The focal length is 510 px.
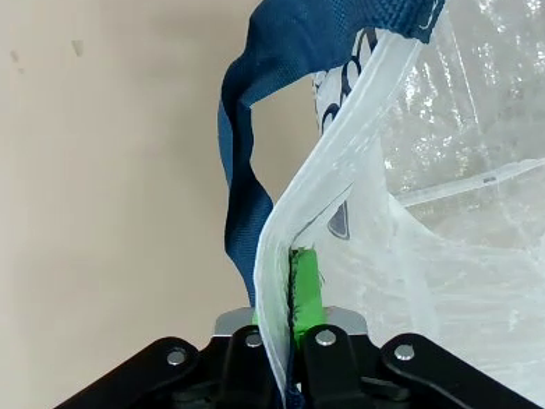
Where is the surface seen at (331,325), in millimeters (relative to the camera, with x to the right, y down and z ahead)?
(13, 28, 116)

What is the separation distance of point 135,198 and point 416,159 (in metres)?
0.22

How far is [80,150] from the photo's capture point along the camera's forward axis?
38.0 cm

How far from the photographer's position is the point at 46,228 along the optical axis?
0.40 meters

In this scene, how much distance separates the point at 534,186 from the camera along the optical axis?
33.6 centimetres

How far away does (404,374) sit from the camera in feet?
0.32

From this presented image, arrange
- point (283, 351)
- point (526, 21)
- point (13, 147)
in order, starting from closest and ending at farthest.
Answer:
1. point (283, 351)
2. point (526, 21)
3. point (13, 147)

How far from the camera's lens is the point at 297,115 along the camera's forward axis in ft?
1.19

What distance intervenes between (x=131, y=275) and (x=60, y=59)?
184 millimetres

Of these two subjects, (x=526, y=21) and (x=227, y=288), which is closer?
(x=526, y=21)

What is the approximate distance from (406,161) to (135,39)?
0.722ft

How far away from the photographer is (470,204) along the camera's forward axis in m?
0.36

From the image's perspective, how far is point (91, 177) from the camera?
1.268ft

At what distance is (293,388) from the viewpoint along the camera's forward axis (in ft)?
0.33

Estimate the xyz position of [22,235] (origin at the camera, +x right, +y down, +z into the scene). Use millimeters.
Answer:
(-218, 30, 407)

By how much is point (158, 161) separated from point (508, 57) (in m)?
0.27

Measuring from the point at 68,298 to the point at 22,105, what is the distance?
0.561ft

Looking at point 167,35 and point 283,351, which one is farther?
point 167,35

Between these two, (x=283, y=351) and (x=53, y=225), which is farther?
(x=53, y=225)

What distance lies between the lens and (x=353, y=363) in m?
0.10

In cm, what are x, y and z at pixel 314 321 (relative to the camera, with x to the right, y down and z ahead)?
(1.0, 2.8, 11.9)

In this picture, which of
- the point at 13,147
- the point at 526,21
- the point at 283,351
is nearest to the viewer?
the point at 283,351

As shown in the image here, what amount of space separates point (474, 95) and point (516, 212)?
9.1cm
